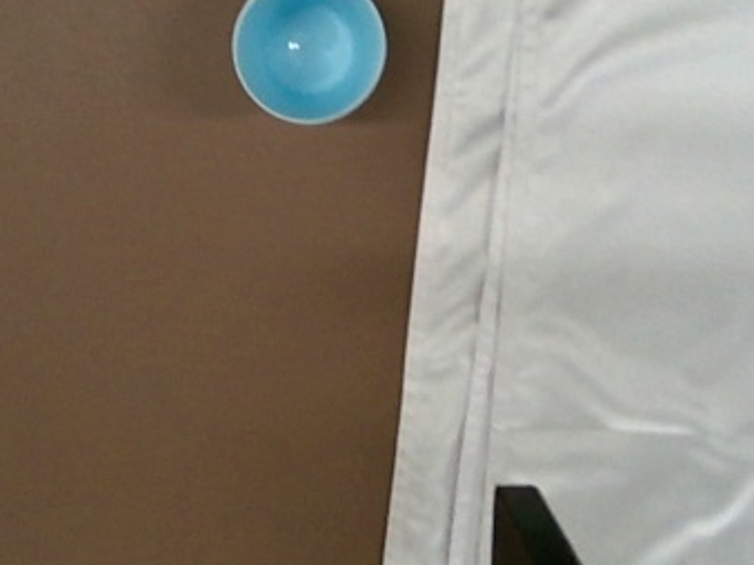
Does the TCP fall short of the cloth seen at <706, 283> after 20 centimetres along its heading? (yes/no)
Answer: Yes.
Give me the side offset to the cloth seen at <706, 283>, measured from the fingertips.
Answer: Right by 26.2 centimetres.
